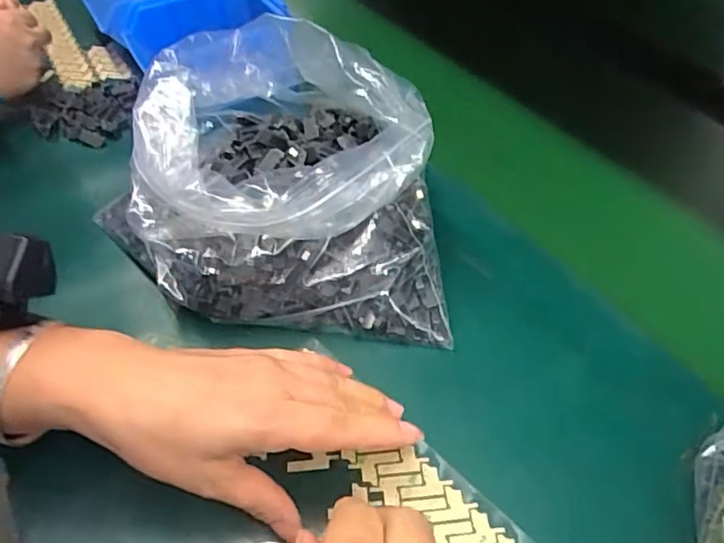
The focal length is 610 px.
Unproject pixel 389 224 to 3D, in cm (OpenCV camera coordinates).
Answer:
(1.7, -3.0, 38.6)

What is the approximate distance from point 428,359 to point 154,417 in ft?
0.56

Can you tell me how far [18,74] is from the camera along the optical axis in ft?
1.68

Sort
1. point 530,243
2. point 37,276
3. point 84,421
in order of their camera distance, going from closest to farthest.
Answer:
point 84,421, point 37,276, point 530,243

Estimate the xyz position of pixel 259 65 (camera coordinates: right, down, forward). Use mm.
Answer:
(-76, -152, 449)

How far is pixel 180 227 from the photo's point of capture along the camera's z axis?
356 mm

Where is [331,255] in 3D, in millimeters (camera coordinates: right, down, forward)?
(-19, -10, 375)

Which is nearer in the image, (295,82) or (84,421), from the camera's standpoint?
(84,421)

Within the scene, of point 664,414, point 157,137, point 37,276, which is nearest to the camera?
point 37,276

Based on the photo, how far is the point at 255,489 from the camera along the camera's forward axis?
28.4 cm

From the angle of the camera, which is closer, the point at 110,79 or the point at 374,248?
the point at 374,248

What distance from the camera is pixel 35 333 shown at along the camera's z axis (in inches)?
11.33

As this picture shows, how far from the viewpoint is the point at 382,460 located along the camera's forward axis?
0.32 m

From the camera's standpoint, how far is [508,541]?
11.35 inches

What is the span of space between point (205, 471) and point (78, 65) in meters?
0.49

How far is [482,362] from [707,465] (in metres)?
0.13

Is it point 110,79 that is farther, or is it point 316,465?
point 110,79

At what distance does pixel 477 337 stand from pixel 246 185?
0.555 feet

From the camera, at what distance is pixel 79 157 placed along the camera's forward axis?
50.9 centimetres

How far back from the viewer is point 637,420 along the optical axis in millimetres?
333

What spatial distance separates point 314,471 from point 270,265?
0.12m

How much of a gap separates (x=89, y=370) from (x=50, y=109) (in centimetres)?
36.2

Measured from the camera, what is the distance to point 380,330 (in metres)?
0.37
